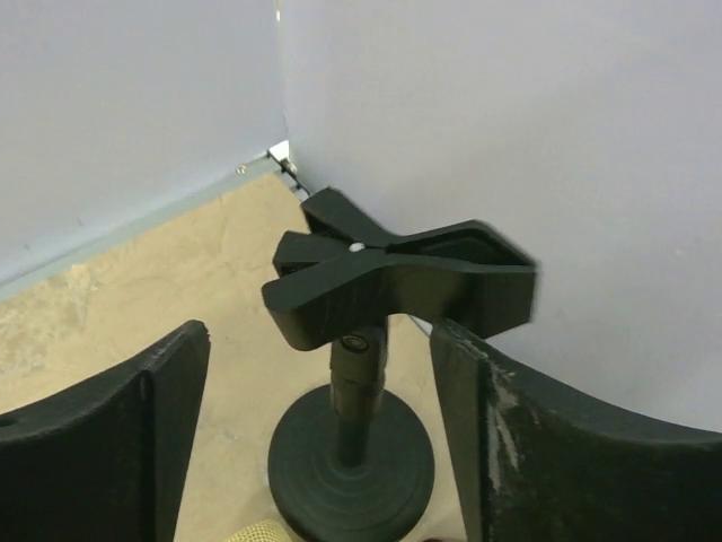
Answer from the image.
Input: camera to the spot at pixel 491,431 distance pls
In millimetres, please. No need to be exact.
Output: 103
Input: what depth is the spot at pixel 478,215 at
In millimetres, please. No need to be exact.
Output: 341
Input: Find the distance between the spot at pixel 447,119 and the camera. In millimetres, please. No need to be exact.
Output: 324
